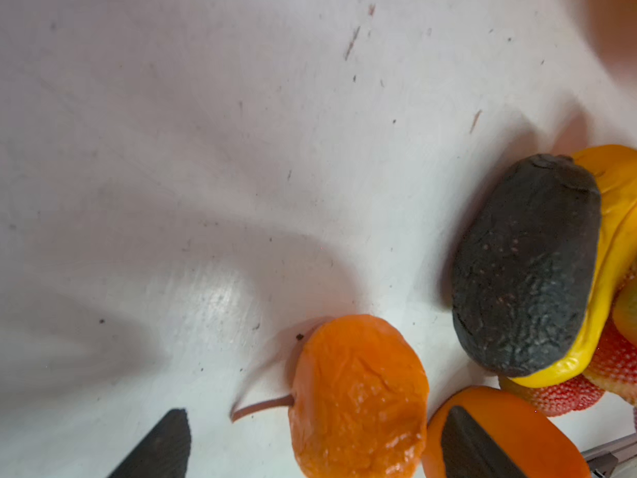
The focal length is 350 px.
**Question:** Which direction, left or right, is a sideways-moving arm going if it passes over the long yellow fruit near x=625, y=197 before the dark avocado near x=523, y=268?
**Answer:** Left.

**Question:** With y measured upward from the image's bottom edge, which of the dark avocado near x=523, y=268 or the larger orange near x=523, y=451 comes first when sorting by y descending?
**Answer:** The dark avocado.

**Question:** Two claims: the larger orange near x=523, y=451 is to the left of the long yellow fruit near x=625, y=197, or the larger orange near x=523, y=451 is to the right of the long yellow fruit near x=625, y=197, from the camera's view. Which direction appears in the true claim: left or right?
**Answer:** Left.

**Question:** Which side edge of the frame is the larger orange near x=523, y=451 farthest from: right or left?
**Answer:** Left.

